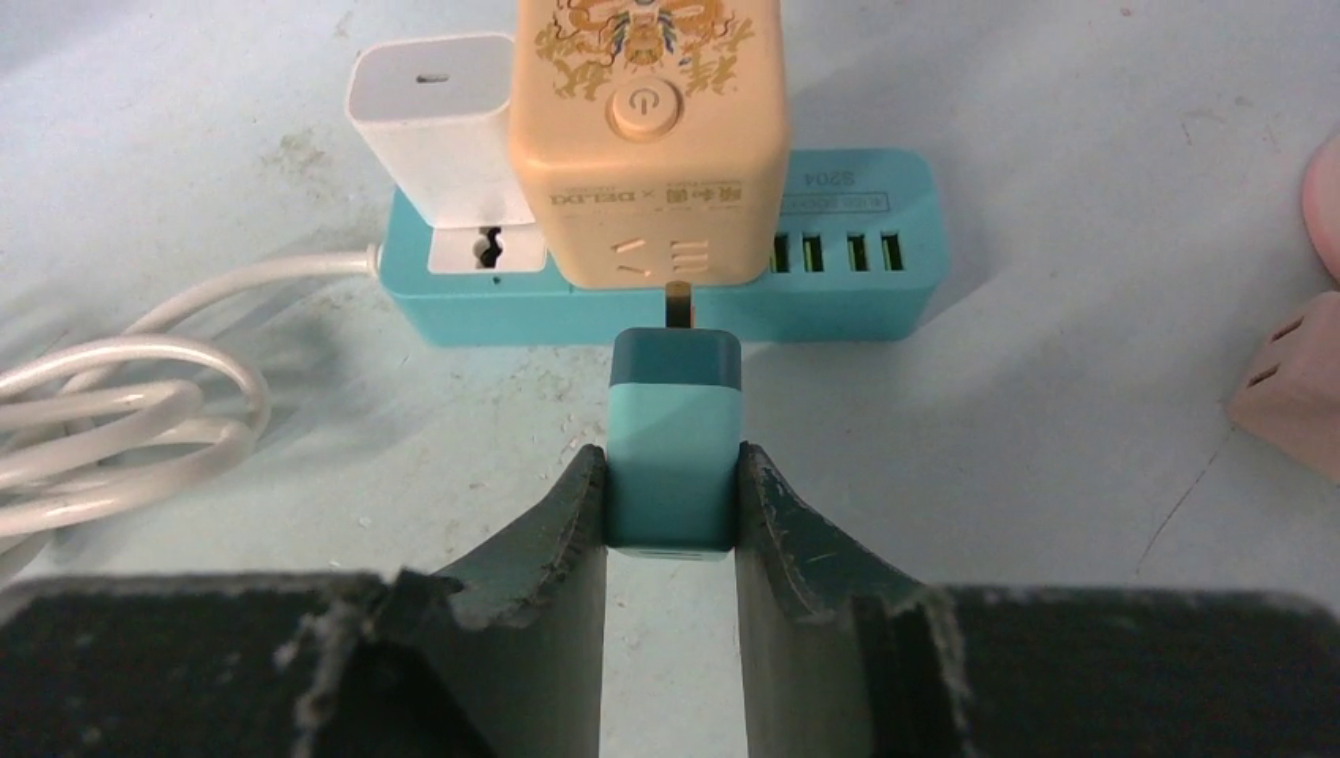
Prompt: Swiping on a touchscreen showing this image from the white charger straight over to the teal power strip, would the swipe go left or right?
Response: Right.

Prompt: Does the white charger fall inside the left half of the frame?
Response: Yes.

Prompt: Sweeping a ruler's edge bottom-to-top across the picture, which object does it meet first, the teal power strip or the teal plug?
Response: The teal plug.

